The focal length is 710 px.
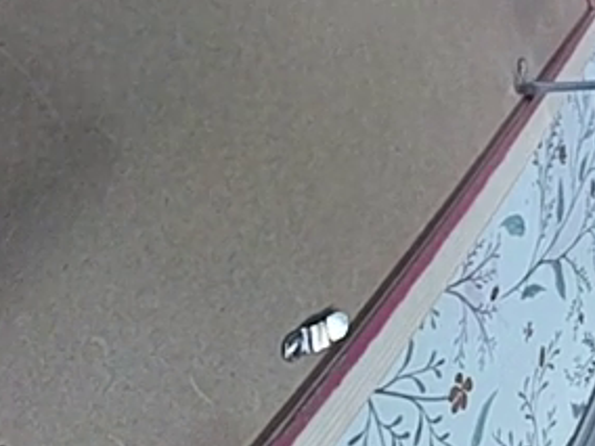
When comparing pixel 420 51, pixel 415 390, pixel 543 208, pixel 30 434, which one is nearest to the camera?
pixel 30 434

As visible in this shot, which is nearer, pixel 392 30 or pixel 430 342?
pixel 392 30

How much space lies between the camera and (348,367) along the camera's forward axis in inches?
7.68

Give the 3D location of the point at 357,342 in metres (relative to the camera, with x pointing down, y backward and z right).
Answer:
(0.034, -0.203, 0.017)

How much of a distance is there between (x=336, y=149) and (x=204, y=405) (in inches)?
3.10

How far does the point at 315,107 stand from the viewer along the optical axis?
19.1cm

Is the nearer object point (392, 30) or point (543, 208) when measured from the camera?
point (392, 30)

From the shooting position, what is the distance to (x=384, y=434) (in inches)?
9.54

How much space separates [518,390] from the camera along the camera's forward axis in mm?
326

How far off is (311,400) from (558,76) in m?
0.21

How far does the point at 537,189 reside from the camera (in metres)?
0.34

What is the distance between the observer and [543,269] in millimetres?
345

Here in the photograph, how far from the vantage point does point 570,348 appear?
0.38m

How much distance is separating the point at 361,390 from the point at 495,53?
0.15 m

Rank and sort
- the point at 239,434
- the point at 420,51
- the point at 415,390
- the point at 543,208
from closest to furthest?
the point at 239,434 < the point at 420,51 < the point at 415,390 < the point at 543,208

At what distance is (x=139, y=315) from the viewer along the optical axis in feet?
0.49

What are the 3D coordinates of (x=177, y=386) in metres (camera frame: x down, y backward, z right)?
(0.037, -0.158, -0.027)

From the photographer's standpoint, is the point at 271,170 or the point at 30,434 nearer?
the point at 30,434

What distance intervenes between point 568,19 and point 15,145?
0.987ft

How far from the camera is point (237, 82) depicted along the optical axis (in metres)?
0.17

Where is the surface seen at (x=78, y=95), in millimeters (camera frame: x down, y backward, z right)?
(-25, -136, -44)

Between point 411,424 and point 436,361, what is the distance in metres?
0.03
